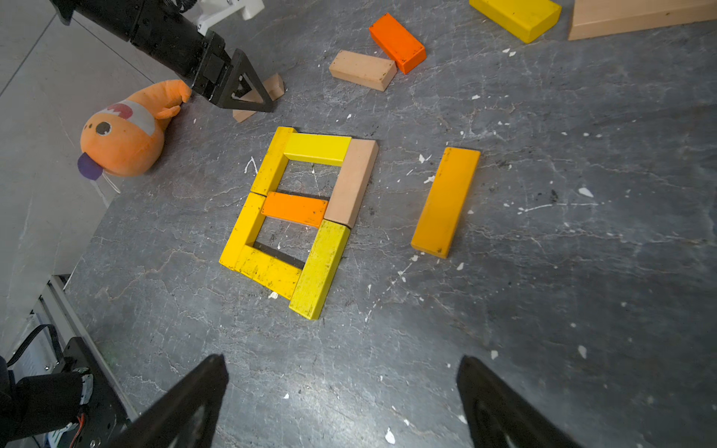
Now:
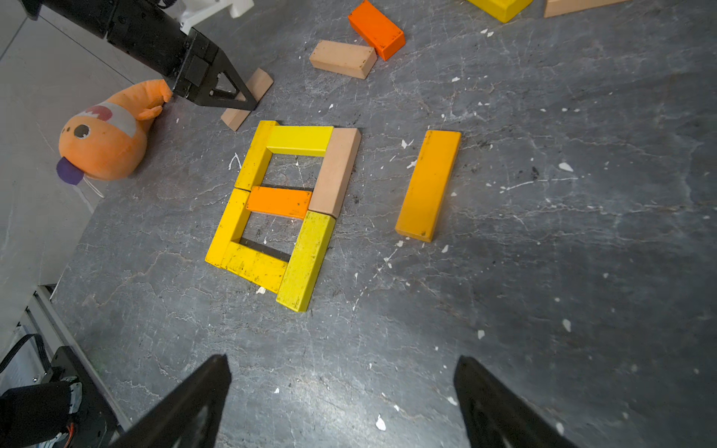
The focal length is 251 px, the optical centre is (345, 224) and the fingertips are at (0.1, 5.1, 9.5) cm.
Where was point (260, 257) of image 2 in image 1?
[274, 262]
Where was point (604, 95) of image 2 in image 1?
[627, 122]
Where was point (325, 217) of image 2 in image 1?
[340, 227]
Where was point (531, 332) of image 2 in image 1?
[545, 356]
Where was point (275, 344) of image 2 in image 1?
[285, 349]
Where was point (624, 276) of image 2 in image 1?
[643, 306]
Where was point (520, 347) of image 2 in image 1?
[534, 370]
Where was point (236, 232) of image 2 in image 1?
[250, 236]
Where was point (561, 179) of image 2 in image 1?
[580, 204]
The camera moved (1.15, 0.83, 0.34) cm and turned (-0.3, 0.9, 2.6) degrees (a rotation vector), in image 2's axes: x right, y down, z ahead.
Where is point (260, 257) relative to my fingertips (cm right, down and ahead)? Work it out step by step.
In image 1: (274, 262)
Lens distortion: small
Corrected for the turn = (274, 262) rotated by (0.3, -0.9, -2.6) degrees = (272, 264)
Parallax in x = 272 - 260 = 12 px
Pixels from centre = 272 - 345 = -73 px
Depth = (focal length · move right - pixels from centre · move ahead) / parallax = (251 · 1.15 - (-73) · 0.34) / 12 = (288.65 - (-24.82)) / 12 = 313.47 / 12 = 26.1 cm
Right of the camera ≈ -8.9 cm
Down from the camera ≈ 3.2 cm
From the fingertips = (right, down, depth) - fingertips = (-8.9, 3.2, 26.1) - (0.1, 5.1, 9.5) = (-9.0, -1.9, 16.6) cm
Would the fingertips close on that exact spot? no
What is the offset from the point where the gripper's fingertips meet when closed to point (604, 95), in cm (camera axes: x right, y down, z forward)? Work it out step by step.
In image 1: (627, 122)
Lens distortion: small, but non-square pixels can throw off triangulation
Depth by eye ≈ 19.1 cm
Right of the camera ≈ 19.8 cm
Down from the camera ≈ -9.1 cm
From the fingertips = (right, down, depth) - fingertips = (19.8, -9.1, 19.1) - (0.1, 5.1, 9.5) = (19.7, -14.2, 9.6) cm
Would the fingertips close on that exact spot? no
